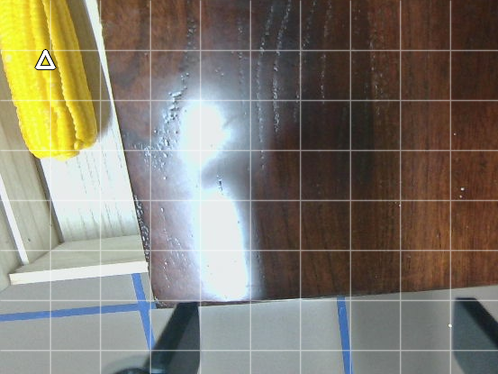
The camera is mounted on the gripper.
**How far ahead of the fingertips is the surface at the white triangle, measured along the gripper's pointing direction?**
130mm in the pointing direction.

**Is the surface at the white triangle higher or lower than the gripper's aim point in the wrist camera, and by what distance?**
Target offset 110mm up.

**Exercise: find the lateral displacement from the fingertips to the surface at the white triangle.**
Around 177mm to the left.

